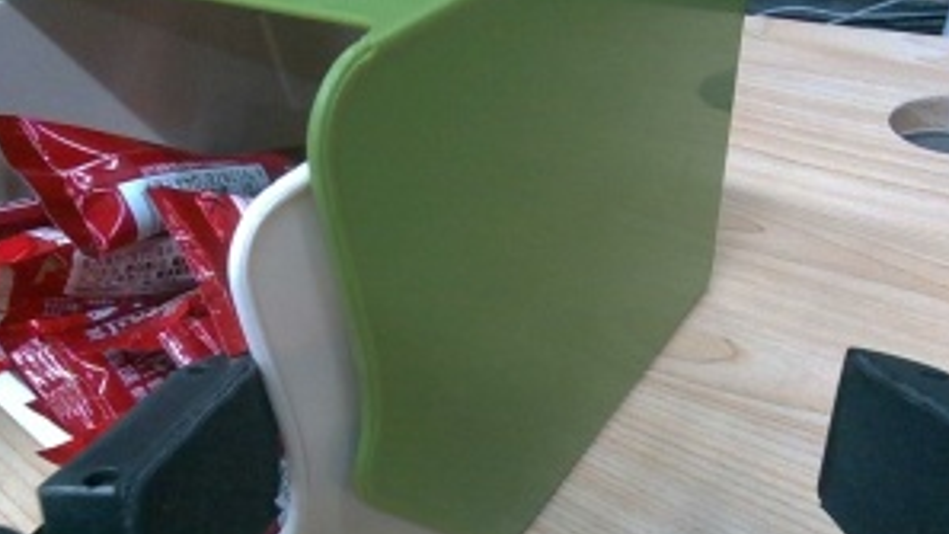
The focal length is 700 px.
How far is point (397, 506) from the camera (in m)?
0.11
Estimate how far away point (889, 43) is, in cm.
34.4
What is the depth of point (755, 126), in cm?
30.5
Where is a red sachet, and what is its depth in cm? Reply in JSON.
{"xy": [91, 171], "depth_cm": 16.5}
